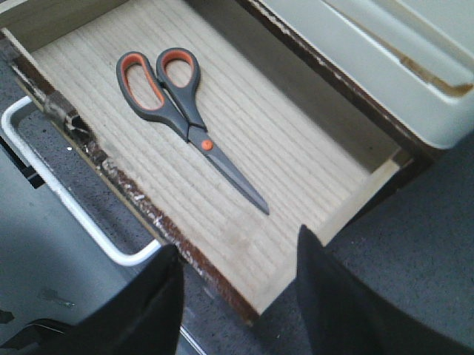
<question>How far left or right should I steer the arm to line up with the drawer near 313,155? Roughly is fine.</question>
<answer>Right 7 centimetres</answer>
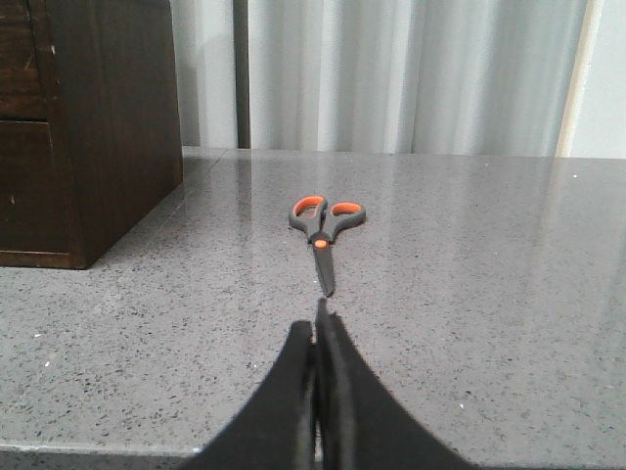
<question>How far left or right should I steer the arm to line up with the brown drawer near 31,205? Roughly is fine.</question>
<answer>Left 21 centimetres</answer>
